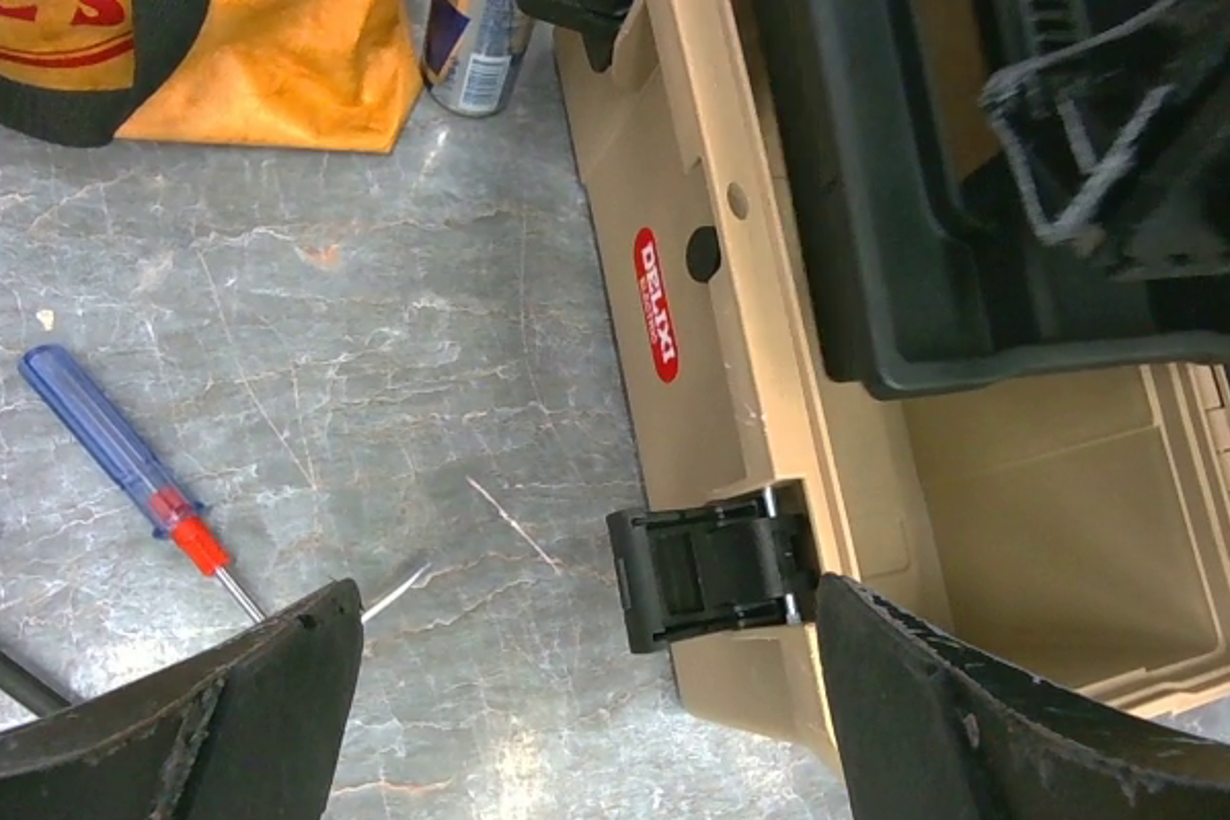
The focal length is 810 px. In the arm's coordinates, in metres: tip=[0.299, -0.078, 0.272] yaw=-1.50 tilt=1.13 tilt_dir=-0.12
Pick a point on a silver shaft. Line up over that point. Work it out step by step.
Silver shaft: pixel (247, 605)
Where the gripper would land: (392, 654)
Error right in the image ≈ -0.066 m
Error up in the image ≈ 0.020 m
Image right, in the arm's axes = (cos(yaw), sin(yaw)) = (cos(-1.50), sin(-1.50)) = (0.071, -0.997)
Image up, in the arm's axes = (-sin(yaw), cos(yaw)) = (0.997, 0.071)
Move = error right * image right + error up * image up = -0.066 * (0.071, -0.997) + 0.020 * (0.997, 0.071) = (0.015, 0.067) m
New position = tip + move = (0.299, -0.078) + (0.015, 0.067) = (0.314, -0.011) m
Length of the move = sqrt(0.015^2 + 0.067^2) = 0.069 m
Already lined up (within 0.02 m)? 0.069 >= 0.02, so no
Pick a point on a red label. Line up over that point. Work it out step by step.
Red label: pixel (643, 247)
Where the gripper would land: (392, 654)
Error right in the image ≈ 0.100 m
Error up in the image ≈ 0.196 m
Image right, in the arm's axes = (cos(yaw), sin(yaw)) = (cos(-1.50), sin(-1.50)) = (0.071, -0.997)
Image up, in the arm's axes = (-sin(yaw), cos(yaw)) = (0.997, 0.071)
Move = error right * image right + error up * image up = 0.100 * (0.071, -0.997) + 0.196 * (0.997, 0.071) = (0.203, -0.086) m
New position = tip + move = (0.299, -0.078) + (0.203, -0.086) = (0.502, -0.164) m
Length of the move = sqrt(0.203^2 + (-0.086)^2) = 0.220 m
Already lined up (within 0.02 m)? 0.220 >= 0.02, so no
